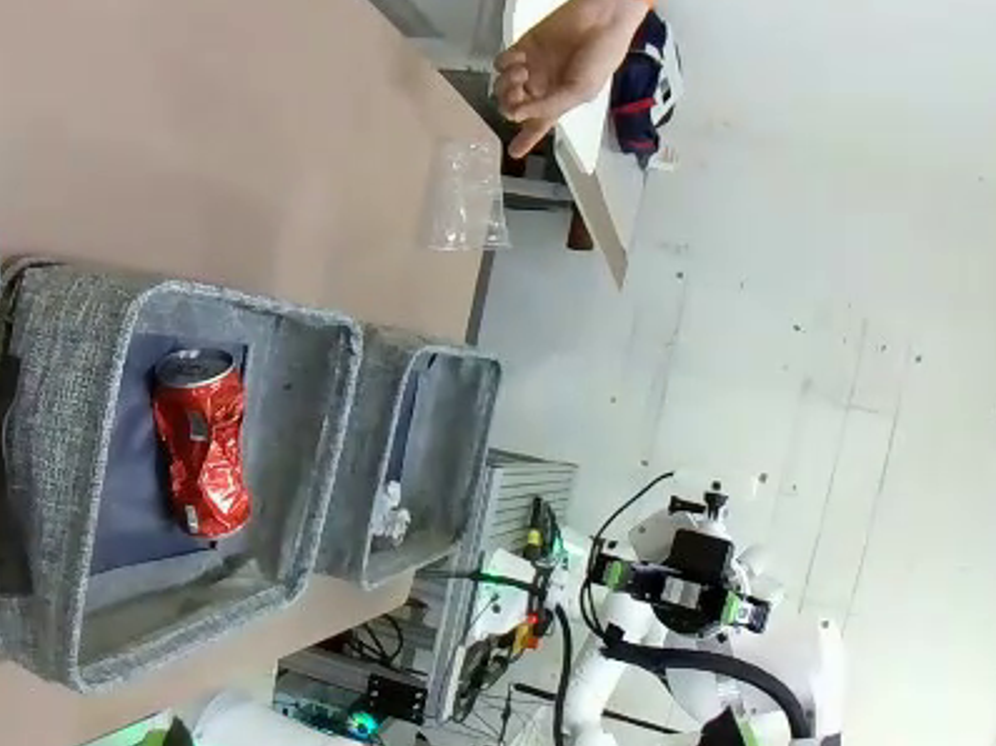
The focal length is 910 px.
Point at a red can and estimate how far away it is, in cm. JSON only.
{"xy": [196, 381], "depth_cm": 54.4}
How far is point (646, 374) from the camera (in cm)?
354.8
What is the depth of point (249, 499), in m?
0.638
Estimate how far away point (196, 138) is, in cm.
54.4
